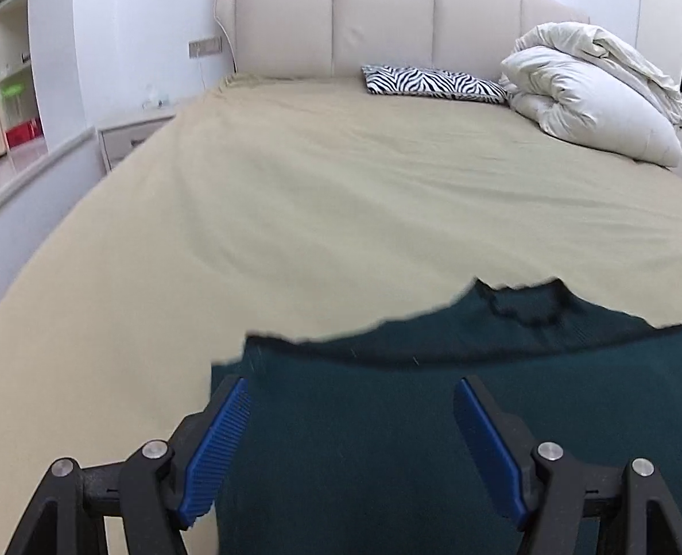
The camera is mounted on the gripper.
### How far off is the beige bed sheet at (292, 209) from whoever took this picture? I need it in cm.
46.8 centimeters

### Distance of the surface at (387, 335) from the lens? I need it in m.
0.268 meters

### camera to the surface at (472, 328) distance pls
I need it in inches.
10.7 inches

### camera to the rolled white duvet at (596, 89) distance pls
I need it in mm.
737 millimeters

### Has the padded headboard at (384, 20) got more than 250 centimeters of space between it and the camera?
no

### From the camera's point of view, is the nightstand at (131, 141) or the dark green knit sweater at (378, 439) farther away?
the nightstand

